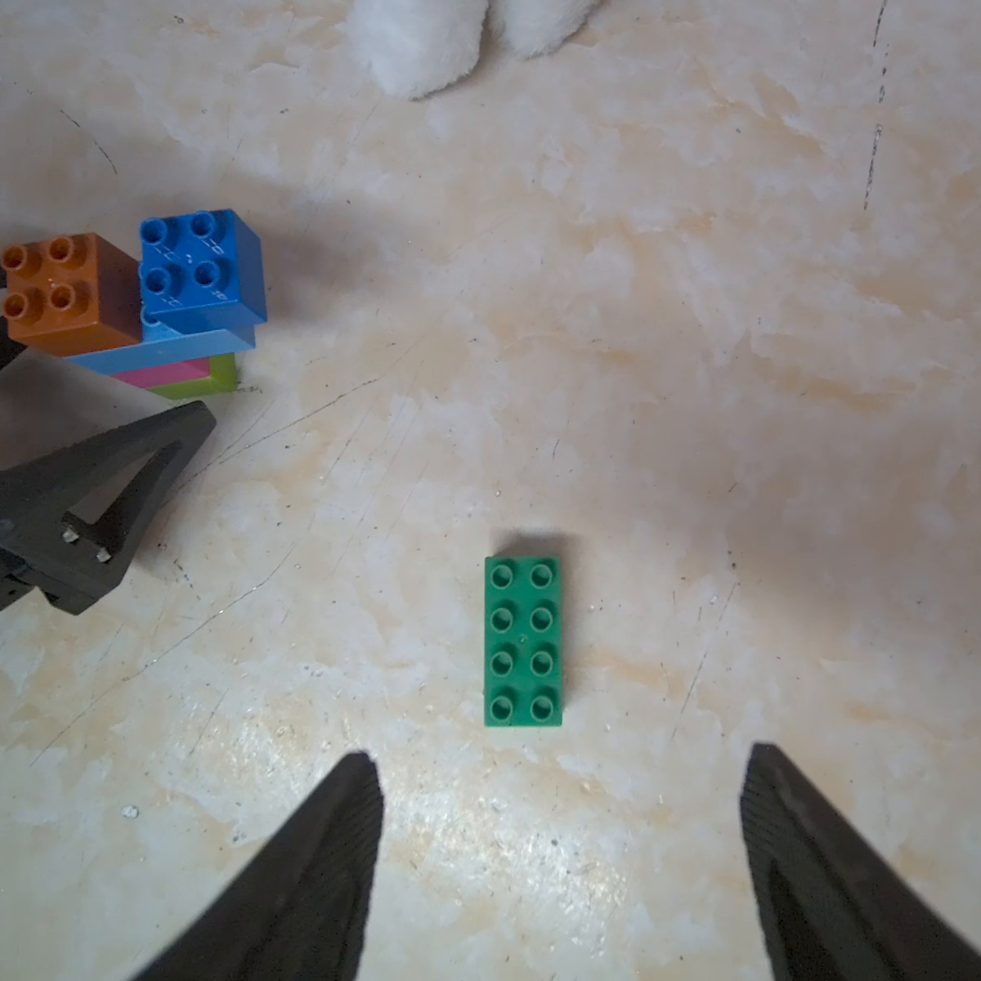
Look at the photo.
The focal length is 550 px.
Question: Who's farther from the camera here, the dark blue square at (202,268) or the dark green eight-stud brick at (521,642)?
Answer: The dark green eight-stud brick is the farther one.

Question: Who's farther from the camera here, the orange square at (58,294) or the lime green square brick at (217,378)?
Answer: The lime green square brick is the farther one.

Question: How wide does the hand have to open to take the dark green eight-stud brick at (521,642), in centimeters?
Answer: Approximately 3.2 cm.

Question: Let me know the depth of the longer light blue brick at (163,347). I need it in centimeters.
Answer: Somewhere near 20.6 cm.

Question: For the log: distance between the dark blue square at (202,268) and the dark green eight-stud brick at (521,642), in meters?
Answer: Straight line: 0.173 m.

